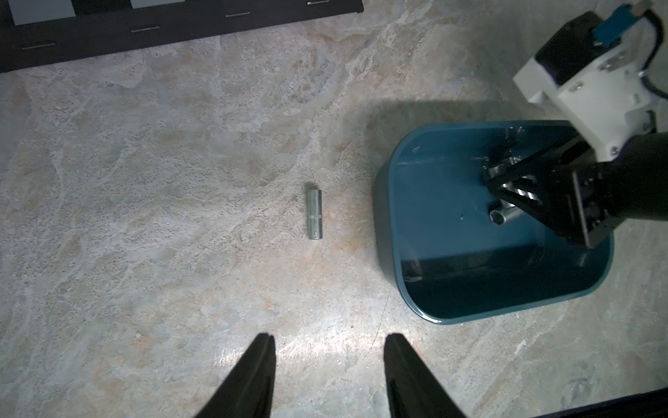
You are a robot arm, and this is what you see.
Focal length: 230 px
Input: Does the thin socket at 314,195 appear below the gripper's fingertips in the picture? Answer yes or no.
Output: no
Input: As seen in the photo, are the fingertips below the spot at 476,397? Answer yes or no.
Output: no
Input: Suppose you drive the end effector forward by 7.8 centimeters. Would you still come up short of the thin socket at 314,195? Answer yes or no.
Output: yes
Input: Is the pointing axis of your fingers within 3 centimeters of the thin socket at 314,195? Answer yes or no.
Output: yes
